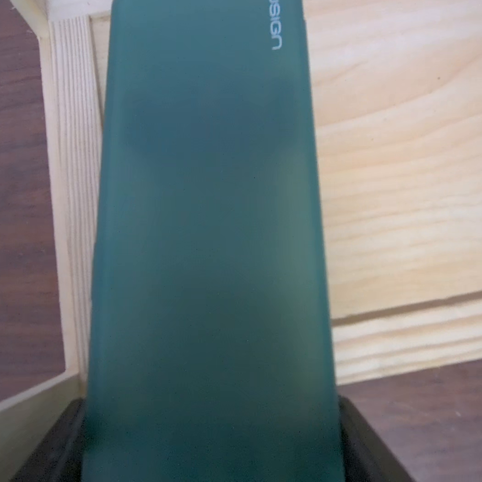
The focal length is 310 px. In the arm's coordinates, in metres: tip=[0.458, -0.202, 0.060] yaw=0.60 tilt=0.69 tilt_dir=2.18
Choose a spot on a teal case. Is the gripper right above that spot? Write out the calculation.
Teal case: pixel (230, 59)
Where the gripper would land: (221, 368)
Gap right in the image: about 0.005 m
Gap up in the image: about 0.101 m
Image right, in the arm's axes = (cos(yaw), sin(yaw)) = (cos(0.60), sin(0.60)) = (0.825, 0.565)
Image up, in the arm's axes = (-sin(yaw), cos(yaw)) = (-0.565, 0.825)
Move = gap right * image right + gap up * image up = 0.005 * (0.825, 0.565) + 0.101 * (-0.565, 0.825) = (-0.053, 0.086) m
Goal = tip + move = (0.458, -0.202) + (-0.053, 0.086) = (0.405, -0.116) m
Distance to move = sqrt((-0.053)^2 + 0.086^2) = 0.101 m
Lined up (within 0.02 m)? 0.101 >= 0.02, so no
